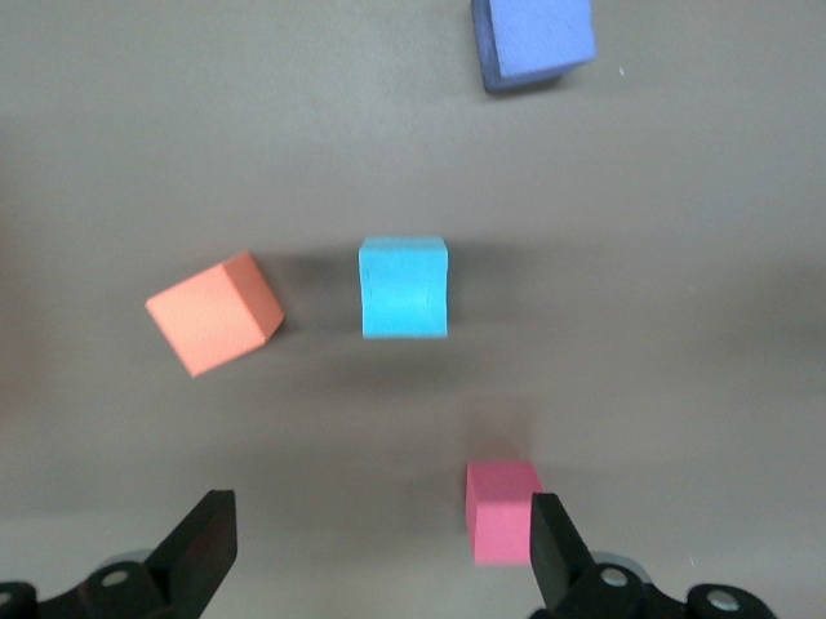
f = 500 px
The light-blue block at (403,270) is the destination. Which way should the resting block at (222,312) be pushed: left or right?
right

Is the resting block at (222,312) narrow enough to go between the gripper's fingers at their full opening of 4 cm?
no

